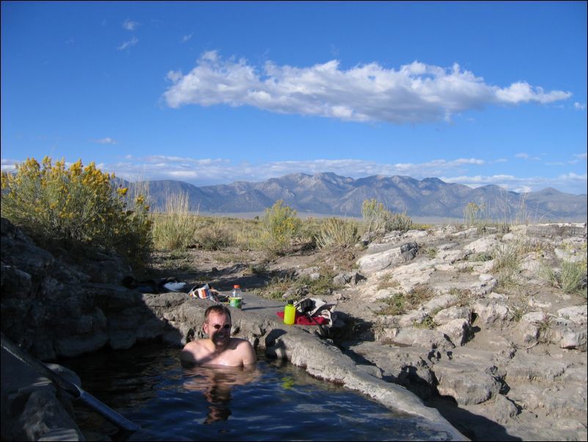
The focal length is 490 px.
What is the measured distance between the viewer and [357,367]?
16.7 ft

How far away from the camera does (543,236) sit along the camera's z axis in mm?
8922

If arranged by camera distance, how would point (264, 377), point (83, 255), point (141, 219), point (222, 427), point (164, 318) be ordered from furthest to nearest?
1. point (141, 219)
2. point (83, 255)
3. point (164, 318)
4. point (264, 377)
5. point (222, 427)

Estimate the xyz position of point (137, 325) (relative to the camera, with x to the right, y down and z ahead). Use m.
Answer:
(-2.13, 1.42, 6.62)

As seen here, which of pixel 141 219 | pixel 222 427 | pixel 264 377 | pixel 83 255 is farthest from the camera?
pixel 141 219

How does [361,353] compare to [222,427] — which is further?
[361,353]

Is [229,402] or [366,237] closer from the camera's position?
[229,402]

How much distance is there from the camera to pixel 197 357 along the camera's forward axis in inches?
222

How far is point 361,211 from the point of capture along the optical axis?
13.0 meters

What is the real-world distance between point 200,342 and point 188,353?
0.19 meters

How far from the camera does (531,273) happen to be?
23.8 ft

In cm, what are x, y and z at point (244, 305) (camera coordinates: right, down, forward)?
(-75, 127, 734)

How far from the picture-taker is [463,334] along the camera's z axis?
6.29m

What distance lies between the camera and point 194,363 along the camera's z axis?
5629mm

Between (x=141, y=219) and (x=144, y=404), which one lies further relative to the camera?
(x=141, y=219)

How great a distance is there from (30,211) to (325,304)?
5.10 m

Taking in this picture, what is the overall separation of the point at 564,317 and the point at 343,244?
6.26 m

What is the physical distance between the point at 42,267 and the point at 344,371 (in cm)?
394

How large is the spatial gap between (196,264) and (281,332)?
601 cm

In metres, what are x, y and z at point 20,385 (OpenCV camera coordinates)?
(-1.86, 1.12, 3.30)

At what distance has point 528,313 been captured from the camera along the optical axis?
6.17 meters

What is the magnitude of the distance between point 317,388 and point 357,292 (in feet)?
12.3

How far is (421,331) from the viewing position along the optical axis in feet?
21.0
